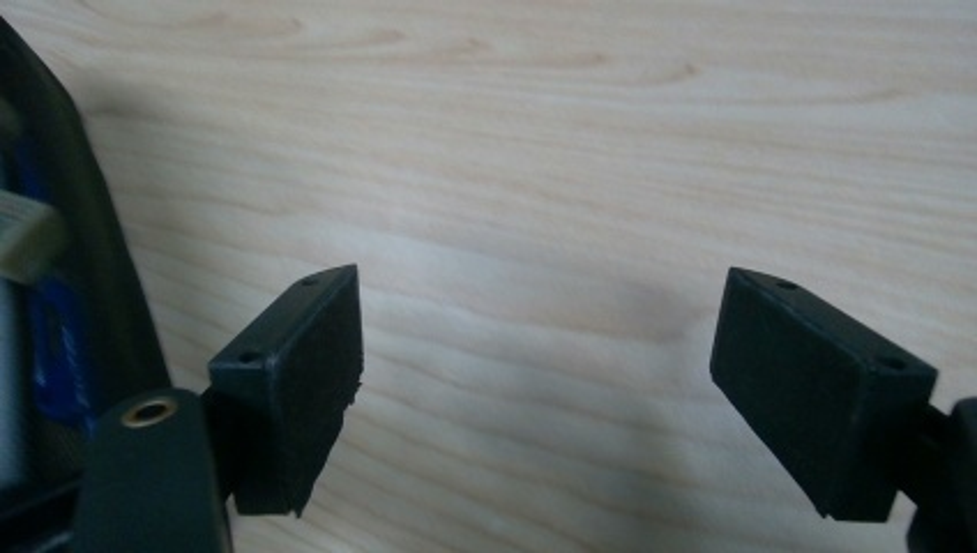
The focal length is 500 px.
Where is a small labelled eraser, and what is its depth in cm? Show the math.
Location: (31, 224)
Opposite edges: (34, 201), (34, 282)
Apparent span = 282 − 201 = 81 px
True span ≈ 2.5 cm
Depth = focal length × true span / apparent span = 500 × 2.5 / 81 = 15.4 cm
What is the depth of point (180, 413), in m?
0.06
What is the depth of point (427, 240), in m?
0.16
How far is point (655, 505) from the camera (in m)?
0.11
